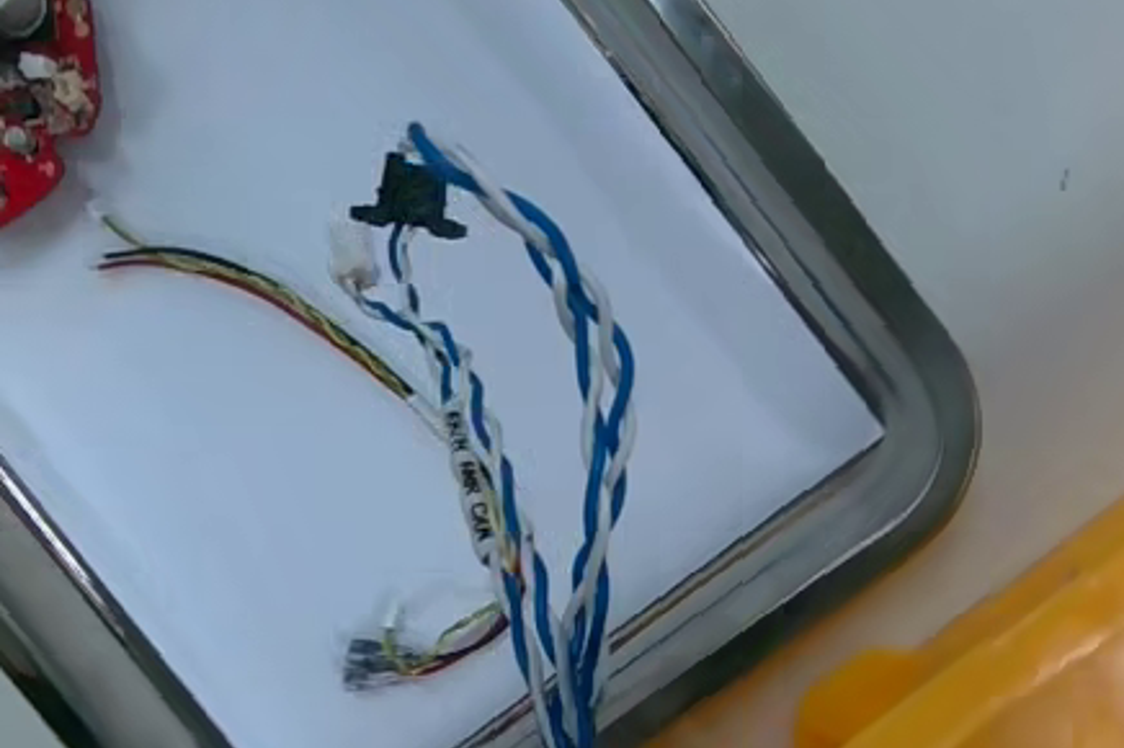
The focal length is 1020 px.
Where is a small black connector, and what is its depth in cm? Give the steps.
Position in the image: (400, 199)
Edge pixels: (379, 187), (456, 238)
Apparent size = sqrt((456 - 379)^2 + (238 - 187)^2) = 92 px
Actual size: about 2.6 cm
Depth = focal length * actual size / apparent size = 1020 * 2.6 / 92 = 28.8 cm
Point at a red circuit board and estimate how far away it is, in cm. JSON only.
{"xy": [52, 83], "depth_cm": 27.6}
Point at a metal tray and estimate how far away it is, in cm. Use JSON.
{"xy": [58, 630], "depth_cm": 28.8}
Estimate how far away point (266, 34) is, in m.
0.286
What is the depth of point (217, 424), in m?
0.298
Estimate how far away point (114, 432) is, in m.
0.300
